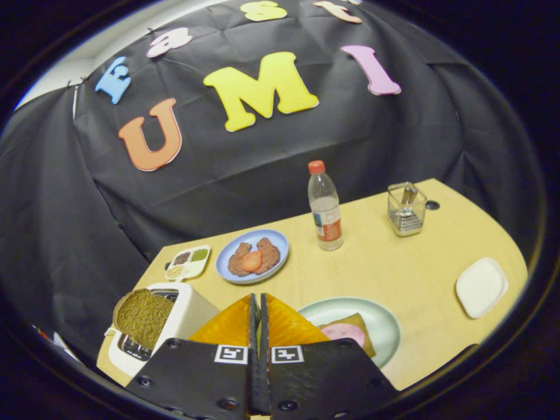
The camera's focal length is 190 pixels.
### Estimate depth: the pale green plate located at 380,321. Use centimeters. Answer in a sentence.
As far as I can tell, the pale green plate located at 380,321 is 21.8 centimeters from the camera.

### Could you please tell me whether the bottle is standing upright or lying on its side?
The bottle is standing upright.

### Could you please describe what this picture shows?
A gripper reaches over a light wooden table set with plates of food, a toaster, a bottle and a wire holder, in front of a black cloth decorated with colourful letters.

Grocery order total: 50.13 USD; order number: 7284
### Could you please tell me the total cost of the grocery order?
The grocery order total is 50.13 USD.

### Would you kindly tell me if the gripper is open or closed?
The gripper looks closed.

